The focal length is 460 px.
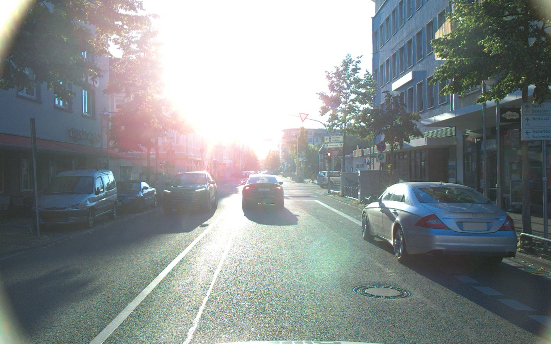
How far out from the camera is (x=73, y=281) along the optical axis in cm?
679

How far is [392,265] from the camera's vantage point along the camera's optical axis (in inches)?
312

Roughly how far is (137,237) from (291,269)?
18.5 ft

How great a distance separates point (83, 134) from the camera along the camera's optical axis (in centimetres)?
2536

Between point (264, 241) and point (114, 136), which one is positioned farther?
point (114, 136)

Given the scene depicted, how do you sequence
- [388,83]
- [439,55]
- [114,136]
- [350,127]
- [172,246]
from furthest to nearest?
[388,83] → [350,127] → [114,136] → [439,55] → [172,246]

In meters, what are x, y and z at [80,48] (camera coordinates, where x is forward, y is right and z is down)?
(10.19, -4.38, -2.54)

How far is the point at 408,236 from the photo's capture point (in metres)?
7.98

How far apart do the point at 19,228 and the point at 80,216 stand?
8.70ft

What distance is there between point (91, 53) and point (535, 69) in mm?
9423

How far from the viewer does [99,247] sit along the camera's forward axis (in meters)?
10.1

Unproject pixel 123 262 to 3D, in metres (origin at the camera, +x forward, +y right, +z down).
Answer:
(8.04, -2.71, 1.54)

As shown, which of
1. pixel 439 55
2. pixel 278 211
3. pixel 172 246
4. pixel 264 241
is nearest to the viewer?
pixel 172 246

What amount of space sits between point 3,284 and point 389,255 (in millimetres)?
6519

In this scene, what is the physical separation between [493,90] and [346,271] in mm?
5241

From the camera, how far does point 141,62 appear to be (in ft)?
83.3

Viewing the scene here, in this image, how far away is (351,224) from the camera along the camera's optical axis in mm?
14446

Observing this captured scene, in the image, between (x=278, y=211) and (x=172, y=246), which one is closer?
(x=172, y=246)

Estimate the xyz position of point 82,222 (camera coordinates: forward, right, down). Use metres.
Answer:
(13.70, -5.84, 1.50)

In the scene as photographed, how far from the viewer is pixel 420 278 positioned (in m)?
7.04

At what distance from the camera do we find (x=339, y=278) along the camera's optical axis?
684cm

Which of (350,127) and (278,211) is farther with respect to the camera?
(350,127)

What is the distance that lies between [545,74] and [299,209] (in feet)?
38.9
